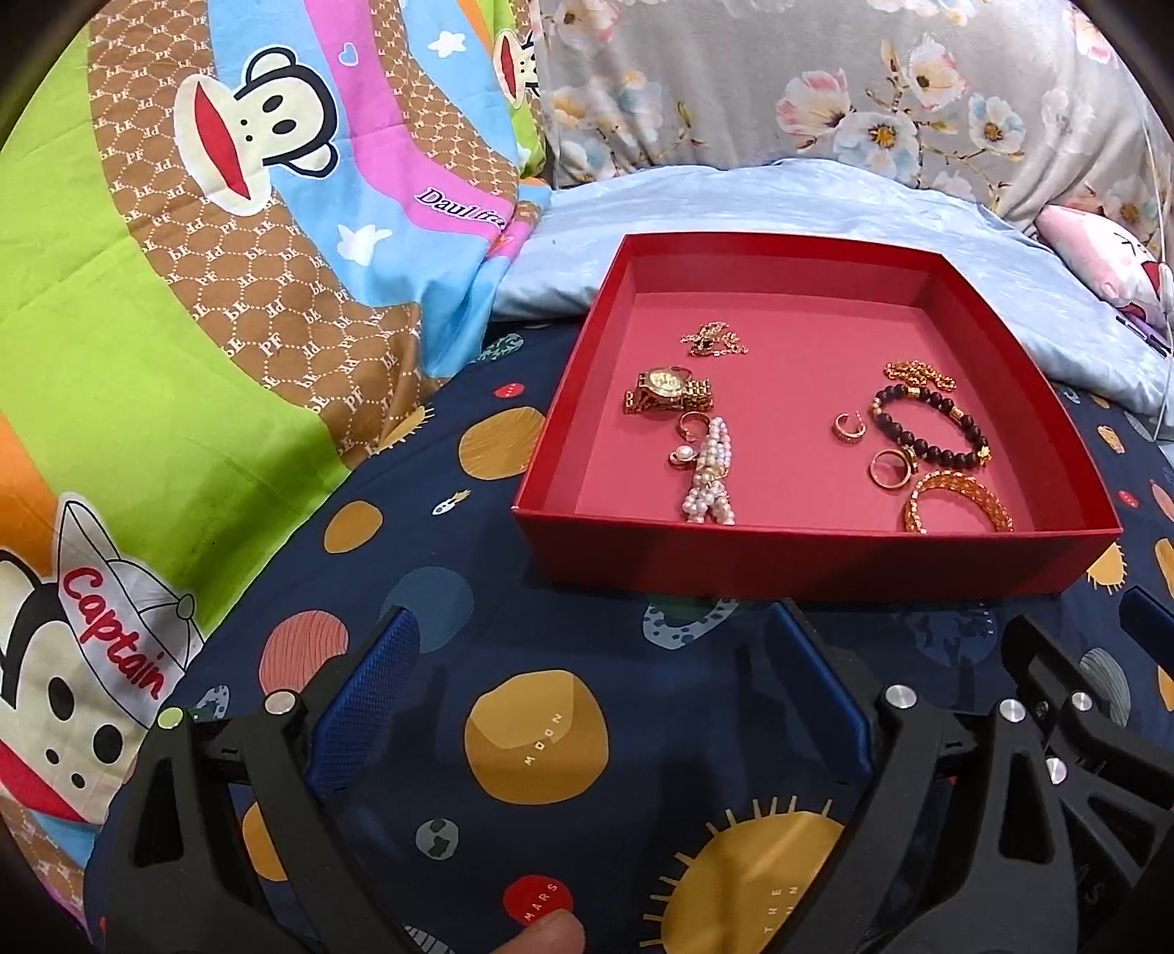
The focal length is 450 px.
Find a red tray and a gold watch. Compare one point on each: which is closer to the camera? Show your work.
Red tray: pixel (821, 312), depth: about 26.5 cm
Gold watch: pixel (662, 389), depth: about 21.3 cm
Comparison: 21.3 < 26.5
Closer: gold watch
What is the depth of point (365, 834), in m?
0.10
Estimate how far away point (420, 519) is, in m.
0.21
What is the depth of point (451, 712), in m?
0.13
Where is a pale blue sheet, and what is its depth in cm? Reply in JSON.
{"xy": [808, 194], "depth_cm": 68.3}
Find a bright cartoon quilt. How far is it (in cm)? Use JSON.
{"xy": [266, 216], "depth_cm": 25.0}
